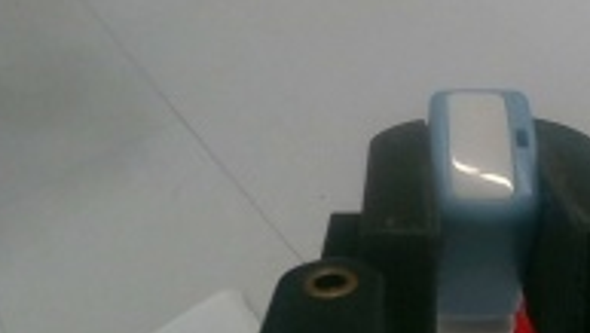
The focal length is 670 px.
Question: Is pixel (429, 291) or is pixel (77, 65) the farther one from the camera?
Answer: Pixel (77, 65) is the more distant one.

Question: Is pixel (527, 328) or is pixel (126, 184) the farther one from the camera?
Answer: Pixel (126, 184) is the more distant one.

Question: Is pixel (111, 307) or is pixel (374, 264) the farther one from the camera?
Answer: Pixel (111, 307) is the more distant one.

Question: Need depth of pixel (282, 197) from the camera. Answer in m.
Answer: It's 0.263 m away.

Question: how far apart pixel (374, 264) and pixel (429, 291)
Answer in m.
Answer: ~0.007 m

